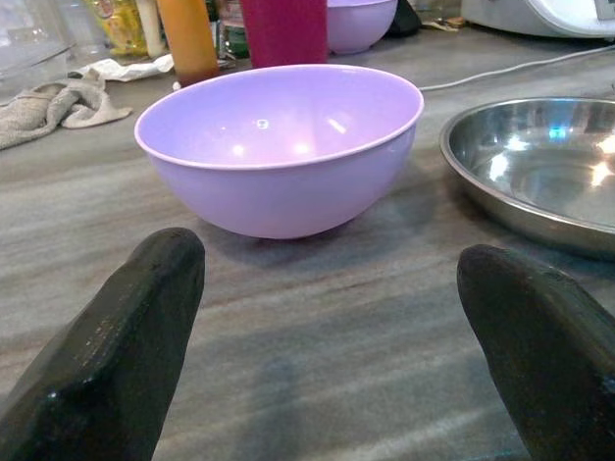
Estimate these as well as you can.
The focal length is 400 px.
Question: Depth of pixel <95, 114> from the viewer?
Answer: 39.6 cm

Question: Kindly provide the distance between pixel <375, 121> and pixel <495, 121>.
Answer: 8.4 cm

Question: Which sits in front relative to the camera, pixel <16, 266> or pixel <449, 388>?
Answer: Pixel <449, 388>

